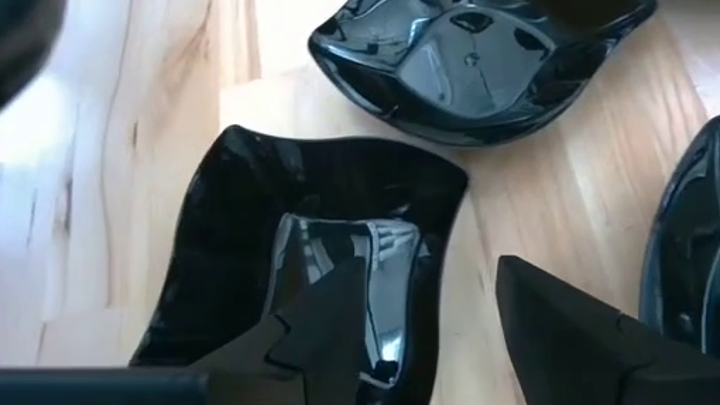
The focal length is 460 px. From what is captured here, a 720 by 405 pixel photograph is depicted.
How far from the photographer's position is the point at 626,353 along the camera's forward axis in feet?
0.196

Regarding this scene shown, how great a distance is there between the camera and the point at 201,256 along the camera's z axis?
154 mm

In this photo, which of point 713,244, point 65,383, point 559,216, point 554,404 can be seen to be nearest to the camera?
point 65,383

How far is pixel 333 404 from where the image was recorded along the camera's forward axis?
7.6 cm

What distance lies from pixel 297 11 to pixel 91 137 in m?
0.116

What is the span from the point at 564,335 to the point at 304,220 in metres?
0.106

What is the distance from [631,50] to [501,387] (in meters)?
0.122

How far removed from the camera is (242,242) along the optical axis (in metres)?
0.161

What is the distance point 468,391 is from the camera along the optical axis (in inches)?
5.45

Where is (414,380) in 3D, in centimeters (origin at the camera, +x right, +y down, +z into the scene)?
(1.7, 5.5, 14.0)

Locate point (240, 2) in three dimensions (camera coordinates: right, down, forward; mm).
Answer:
(-57, -96, 223)

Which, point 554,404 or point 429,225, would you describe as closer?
point 554,404

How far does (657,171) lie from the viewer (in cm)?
13.8

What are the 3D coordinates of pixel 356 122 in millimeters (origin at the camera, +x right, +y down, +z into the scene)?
(-1, -32, 181)

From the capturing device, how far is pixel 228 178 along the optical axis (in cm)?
15.8

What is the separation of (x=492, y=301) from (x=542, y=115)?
0.198 ft

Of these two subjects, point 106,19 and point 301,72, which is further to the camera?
point 106,19

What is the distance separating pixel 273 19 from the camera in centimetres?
21.2

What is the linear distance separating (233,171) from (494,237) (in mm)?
91

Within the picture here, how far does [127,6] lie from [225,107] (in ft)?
0.326

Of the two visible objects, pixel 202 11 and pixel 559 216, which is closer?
pixel 559 216

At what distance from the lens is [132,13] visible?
9.72 inches

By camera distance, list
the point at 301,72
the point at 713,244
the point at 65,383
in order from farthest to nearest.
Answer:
the point at 301,72 > the point at 713,244 > the point at 65,383
